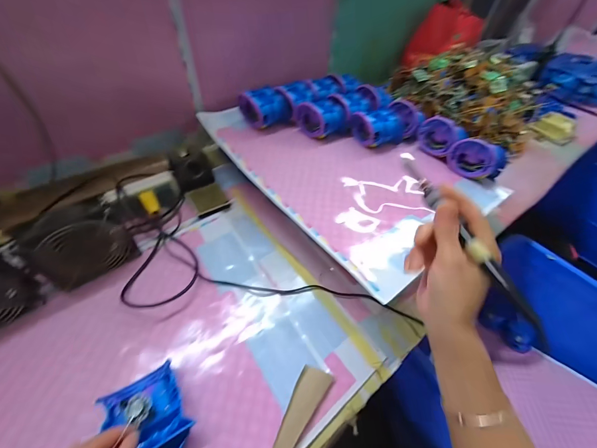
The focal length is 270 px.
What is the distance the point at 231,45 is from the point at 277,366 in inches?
26.86

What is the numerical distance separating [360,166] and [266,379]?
40.3 cm

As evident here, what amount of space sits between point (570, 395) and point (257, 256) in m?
0.83

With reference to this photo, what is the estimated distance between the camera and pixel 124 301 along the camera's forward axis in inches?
15.67

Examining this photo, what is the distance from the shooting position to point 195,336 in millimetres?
381

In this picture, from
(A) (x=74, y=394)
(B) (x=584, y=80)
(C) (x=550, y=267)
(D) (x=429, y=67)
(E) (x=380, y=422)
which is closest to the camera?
(A) (x=74, y=394)

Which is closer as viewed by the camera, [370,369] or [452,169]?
[370,369]

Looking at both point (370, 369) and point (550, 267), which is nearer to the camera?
point (370, 369)

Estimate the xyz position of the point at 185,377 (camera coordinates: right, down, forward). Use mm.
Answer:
(-146, 198, 344)

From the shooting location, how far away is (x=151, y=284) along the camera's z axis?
42.2 centimetres

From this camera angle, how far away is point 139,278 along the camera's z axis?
43.1 cm

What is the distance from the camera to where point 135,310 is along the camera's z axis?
0.39 meters

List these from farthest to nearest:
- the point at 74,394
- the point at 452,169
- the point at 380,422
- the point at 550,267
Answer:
1. the point at 550,267
2. the point at 380,422
3. the point at 452,169
4. the point at 74,394

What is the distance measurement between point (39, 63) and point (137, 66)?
0.497 ft

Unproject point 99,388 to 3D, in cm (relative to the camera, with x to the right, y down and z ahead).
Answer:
(-25.3, 20.9, 33.7)

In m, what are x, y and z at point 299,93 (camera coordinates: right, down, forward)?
(0.002, -0.301, 0.613)

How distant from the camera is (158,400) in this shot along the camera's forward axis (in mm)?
306

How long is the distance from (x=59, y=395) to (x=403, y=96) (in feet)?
3.08

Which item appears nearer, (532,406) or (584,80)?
(532,406)

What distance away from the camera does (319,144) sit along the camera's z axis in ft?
1.91

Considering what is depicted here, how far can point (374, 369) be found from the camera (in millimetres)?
372

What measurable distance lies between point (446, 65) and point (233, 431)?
0.92m

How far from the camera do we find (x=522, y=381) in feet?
2.22
